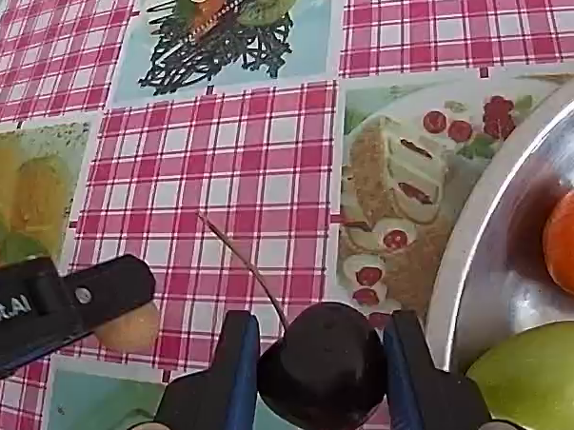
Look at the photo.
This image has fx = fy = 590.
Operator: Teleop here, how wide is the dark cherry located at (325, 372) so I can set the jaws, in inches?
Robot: About 0.9 inches across.
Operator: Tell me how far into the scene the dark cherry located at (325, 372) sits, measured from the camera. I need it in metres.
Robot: The camera is 0.113 metres from the dark cherry located at (325, 372).
